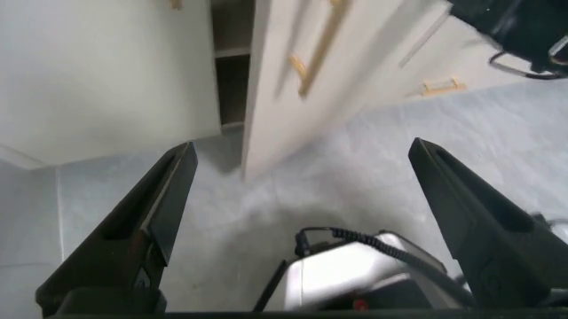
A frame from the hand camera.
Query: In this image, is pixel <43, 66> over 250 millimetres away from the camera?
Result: Yep.
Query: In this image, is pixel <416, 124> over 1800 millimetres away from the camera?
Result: Nope.
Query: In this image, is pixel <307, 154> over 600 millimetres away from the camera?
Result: Yep.
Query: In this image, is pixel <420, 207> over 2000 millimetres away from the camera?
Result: Nope.
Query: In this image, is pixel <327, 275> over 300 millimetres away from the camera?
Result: Yep.
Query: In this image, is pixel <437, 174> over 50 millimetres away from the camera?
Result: Yep.
